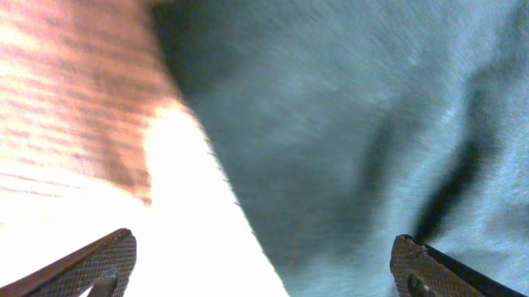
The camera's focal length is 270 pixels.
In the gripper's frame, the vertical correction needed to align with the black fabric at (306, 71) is 5.4 cm up.
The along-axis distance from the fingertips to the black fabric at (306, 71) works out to 3.5 cm.
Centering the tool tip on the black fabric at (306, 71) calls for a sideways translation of 1.7 cm to the right.
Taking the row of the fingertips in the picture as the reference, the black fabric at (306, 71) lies above it.
